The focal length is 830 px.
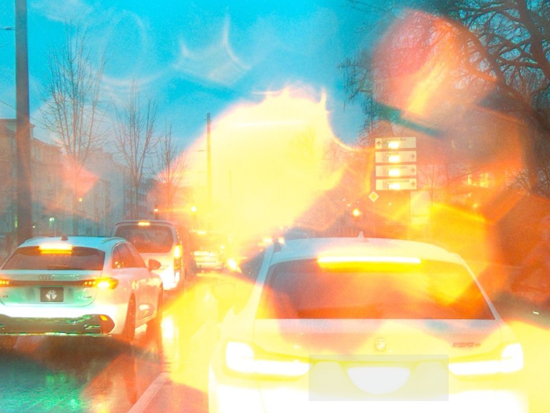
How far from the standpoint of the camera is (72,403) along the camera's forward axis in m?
10.3

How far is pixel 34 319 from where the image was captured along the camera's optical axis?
34.0ft

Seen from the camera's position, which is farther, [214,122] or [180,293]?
[214,122]

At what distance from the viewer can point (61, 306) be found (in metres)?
10.5

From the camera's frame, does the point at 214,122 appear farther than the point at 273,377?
Yes

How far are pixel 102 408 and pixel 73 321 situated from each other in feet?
3.59

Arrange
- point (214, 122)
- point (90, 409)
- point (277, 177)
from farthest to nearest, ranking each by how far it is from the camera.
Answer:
point (214, 122) > point (277, 177) > point (90, 409)

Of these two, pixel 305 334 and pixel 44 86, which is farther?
pixel 44 86

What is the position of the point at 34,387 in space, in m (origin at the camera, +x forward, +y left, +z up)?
(10.32, 2.95, -2.12)

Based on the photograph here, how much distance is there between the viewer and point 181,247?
61.2 ft

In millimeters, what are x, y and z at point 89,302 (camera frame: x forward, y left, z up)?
(10503, 2319, -1145)

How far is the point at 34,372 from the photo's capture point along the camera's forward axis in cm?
1025

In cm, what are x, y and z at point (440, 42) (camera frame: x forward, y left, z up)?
(1730, -343, 324)

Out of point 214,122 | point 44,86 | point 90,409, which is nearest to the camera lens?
point 90,409

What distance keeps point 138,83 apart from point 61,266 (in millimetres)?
24738

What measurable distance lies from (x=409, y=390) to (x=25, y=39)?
17.0 m

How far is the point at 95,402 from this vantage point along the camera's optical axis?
1038 centimetres

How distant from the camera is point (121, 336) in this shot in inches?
414

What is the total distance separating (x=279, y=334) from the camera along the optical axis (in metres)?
4.23

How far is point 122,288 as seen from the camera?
10798mm

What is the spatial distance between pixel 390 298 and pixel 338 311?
28 cm

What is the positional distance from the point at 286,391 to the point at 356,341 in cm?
43

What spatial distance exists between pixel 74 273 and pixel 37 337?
2.84 feet
